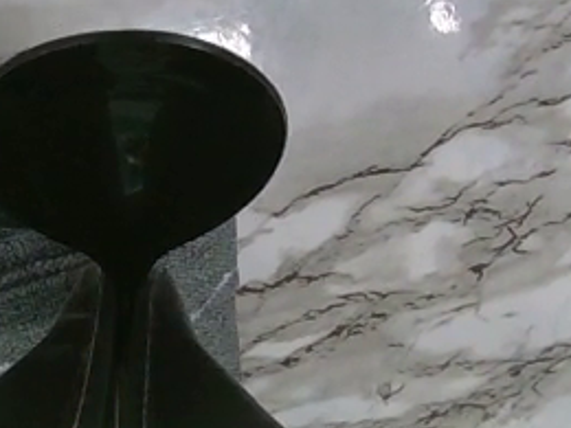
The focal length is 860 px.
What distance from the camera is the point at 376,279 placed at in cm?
22.1

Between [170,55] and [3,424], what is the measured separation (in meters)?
0.063

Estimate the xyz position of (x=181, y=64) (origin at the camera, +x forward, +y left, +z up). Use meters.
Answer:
(0.124, 0.015, 0.022)

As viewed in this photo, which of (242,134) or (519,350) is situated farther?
(519,350)

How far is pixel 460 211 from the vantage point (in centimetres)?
21.9

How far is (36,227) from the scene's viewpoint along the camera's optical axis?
0.128 metres

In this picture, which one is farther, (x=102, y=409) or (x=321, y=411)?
(x=321, y=411)

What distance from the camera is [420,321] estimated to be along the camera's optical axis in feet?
0.770

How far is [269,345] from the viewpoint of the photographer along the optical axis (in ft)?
0.722

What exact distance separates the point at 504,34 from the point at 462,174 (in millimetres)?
35

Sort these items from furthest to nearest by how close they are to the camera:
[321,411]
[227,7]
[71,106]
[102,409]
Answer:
[321,411] > [227,7] > [71,106] > [102,409]

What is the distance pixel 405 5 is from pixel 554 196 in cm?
7.3

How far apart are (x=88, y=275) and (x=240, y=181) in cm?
2.9

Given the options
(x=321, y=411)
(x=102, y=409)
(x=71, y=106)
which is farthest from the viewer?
(x=321, y=411)

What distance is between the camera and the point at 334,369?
0.763 feet

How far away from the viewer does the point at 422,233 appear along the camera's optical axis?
8.61 inches

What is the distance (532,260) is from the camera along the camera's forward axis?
0.237m

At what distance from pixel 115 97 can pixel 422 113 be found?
9.5cm

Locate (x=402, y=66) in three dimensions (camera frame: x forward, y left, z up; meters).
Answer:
(0.192, -0.025, 0.032)

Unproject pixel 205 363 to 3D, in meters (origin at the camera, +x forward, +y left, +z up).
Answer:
(0.099, 0.009, -0.017)

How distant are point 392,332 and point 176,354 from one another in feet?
0.454

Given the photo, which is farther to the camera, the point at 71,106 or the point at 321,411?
the point at 321,411

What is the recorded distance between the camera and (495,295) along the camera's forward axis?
9.43 inches
